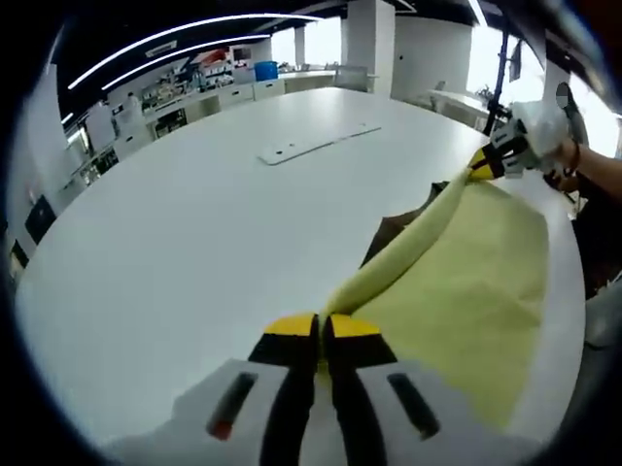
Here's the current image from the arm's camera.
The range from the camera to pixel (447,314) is 12.1 cm.
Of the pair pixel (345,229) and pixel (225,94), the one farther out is pixel (225,94).
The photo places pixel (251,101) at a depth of 180.6 cm.
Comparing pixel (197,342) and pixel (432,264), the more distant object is pixel (432,264).
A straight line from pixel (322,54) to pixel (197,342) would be 613.6 cm long.
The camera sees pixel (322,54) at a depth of 401.9 cm.
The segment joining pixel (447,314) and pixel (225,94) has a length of 228.3 cm.
